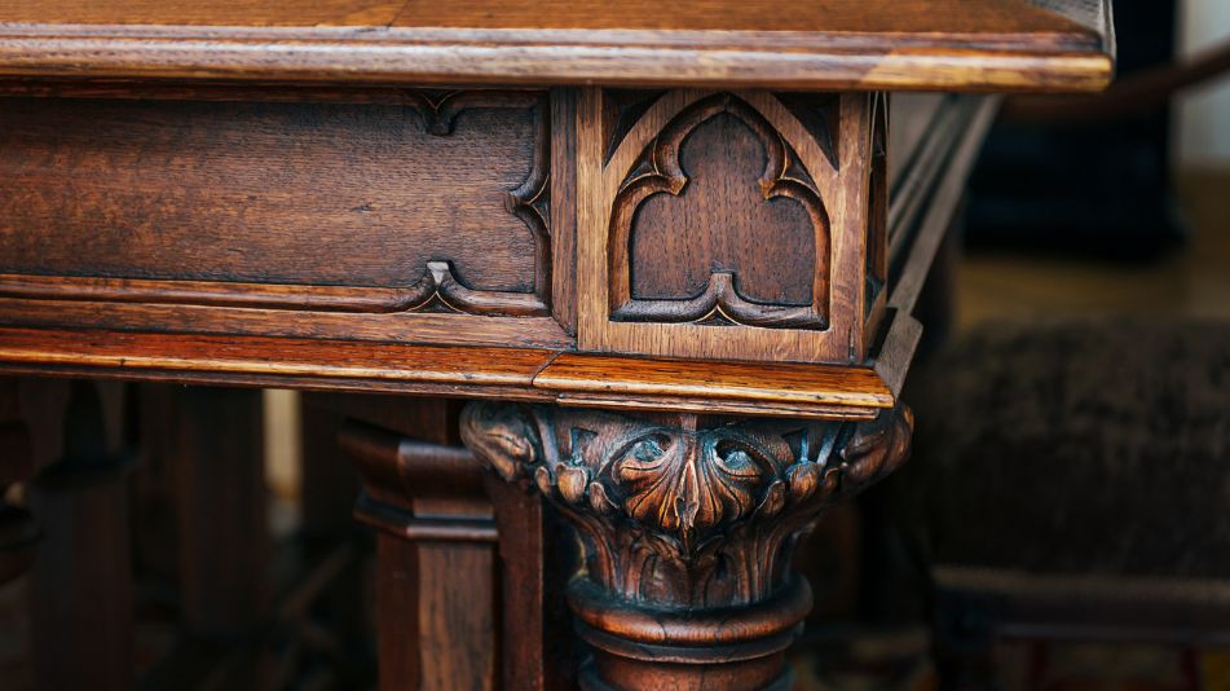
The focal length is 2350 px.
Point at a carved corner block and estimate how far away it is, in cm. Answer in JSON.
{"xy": [730, 223], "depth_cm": 89.7}
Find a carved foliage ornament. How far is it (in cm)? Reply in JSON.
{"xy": [687, 492], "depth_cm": 91.1}
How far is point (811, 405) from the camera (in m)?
0.878
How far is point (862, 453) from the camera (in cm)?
92.9
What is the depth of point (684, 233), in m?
0.903
